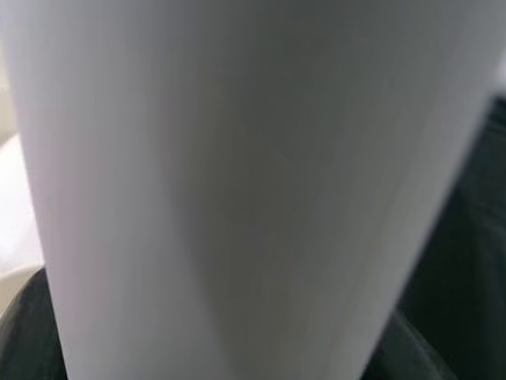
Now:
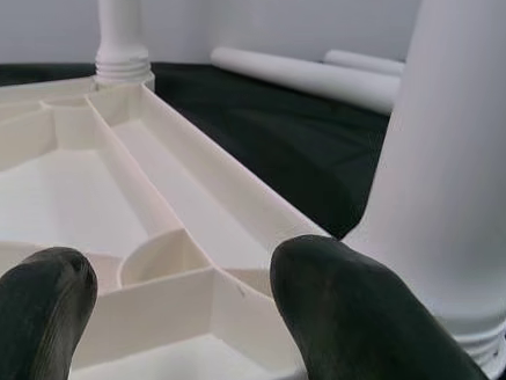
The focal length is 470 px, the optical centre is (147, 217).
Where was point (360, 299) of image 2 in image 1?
on the gripper
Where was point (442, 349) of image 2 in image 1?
on the gripper
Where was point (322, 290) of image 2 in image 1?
on the gripper
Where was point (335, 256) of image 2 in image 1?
on the gripper
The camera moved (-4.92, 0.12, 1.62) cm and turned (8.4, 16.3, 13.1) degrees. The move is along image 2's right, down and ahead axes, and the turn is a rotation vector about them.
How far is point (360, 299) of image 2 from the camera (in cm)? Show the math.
Match in image 1: it moves with the camera, so can't triangulate
Depth by eye ≈ 7.2 cm
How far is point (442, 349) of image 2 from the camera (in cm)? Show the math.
Match in image 1: it moves with the camera, so can't triangulate
Depth by eye ≈ 6.2 cm
